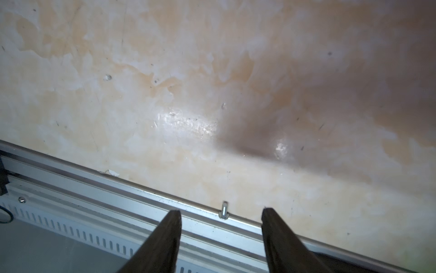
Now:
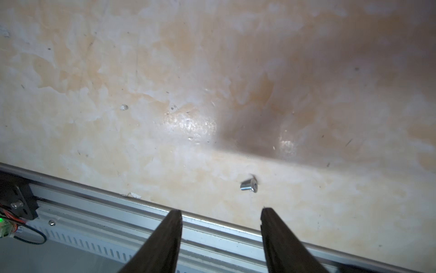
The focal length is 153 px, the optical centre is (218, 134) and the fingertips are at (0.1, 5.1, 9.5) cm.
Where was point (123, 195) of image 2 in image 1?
[101, 172]
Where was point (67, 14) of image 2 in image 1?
out of view
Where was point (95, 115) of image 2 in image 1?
[77, 84]
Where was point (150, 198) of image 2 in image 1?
[128, 177]
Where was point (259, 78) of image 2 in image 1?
[241, 56]
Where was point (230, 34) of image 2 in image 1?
[215, 10]
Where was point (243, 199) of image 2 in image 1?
[221, 181]
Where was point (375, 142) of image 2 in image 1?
[345, 128]
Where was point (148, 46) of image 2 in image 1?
[135, 16]
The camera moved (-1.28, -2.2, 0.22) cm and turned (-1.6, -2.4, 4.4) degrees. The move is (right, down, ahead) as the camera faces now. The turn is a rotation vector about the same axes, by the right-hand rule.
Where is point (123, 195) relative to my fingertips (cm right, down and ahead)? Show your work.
Match in image 1: (101, 172)
Lens distortion: small, but non-square pixels can throw off triangulation
Estimated depth ≈ 18.9 cm
Right of the camera ≈ -11.7 cm
Down from the camera ≈ 7.1 cm
Offset = (right, down, depth) - fingertips = (-11.7, 7.1, 18.9) - (0.1, 5.1, 9.5) = (-11.8, 2.0, 9.4) cm
Is that point where the fingertips would close? no
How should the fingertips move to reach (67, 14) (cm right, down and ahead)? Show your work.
Match in image 1: out of view, so can't triangulate
Estimated depth ≈ 12.4 cm
Right of the camera ≈ -12.3 cm
Down from the camera ≈ -9.1 cm
Offset = (right, down, depth) - fingertips = (-12.3, -9.1, 12.4) - (0.1, 5.1, 9.5) = (-12.4, -14.2, 2.9) cm
Is that point where the fingertips would close? no
